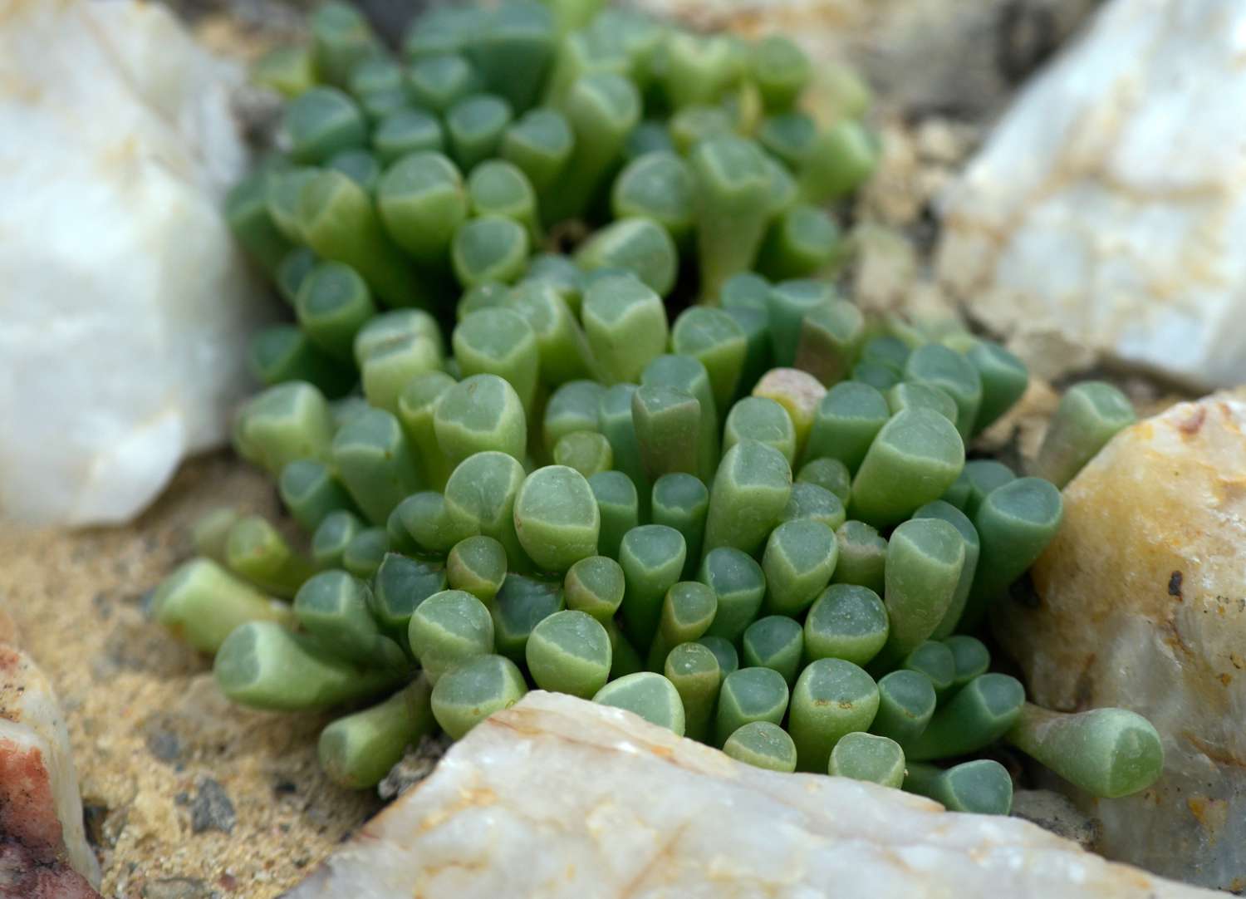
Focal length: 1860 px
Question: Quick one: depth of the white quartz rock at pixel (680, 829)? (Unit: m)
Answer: 0.156

